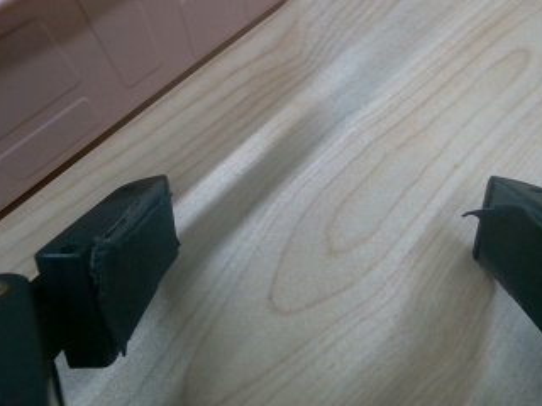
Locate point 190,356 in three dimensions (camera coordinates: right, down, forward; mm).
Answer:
(-20, 38, 92)

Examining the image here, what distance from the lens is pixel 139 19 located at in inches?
3.93

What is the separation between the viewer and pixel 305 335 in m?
0.092

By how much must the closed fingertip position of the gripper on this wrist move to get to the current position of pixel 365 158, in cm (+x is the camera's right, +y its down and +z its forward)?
(1.1, -2.2, 0.0)

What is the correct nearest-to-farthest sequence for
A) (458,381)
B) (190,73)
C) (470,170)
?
(458,381) < (470,170) < (190,73)

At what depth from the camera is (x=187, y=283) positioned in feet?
0.328

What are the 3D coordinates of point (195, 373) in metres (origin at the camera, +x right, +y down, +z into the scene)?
(-0.018, 0.041, 0.091)

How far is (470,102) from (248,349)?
0.105 metres

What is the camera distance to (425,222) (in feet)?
0.338

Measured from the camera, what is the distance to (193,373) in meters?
0.091

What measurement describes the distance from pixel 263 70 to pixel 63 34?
6.1 cm

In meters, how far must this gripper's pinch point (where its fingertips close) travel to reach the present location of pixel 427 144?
0.041

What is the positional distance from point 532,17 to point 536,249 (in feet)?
0.377

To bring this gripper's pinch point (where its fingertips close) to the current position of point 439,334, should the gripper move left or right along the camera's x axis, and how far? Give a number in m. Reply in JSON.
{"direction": "right", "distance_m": 0.025}

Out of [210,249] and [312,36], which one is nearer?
[210,249]

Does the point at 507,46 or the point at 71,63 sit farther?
the point at 507,46

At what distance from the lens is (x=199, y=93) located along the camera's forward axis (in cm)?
12.6

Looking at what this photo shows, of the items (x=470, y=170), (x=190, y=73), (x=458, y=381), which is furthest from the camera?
(x=190, y=73)

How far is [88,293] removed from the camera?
0.209 feet

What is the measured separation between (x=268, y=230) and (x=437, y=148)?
0.060 metres

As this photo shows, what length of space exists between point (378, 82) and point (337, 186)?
0.044 m

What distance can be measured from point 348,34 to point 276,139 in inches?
2.10

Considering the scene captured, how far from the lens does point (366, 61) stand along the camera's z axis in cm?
12.9

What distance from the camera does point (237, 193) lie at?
110 millimetres

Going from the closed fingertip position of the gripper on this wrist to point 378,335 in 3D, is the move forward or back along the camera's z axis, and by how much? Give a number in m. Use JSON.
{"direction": "back", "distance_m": 0.021}

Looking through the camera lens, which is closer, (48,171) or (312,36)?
(48,171)

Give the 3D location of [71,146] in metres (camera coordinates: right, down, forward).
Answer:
(-0.059, -0.017, 0.113)
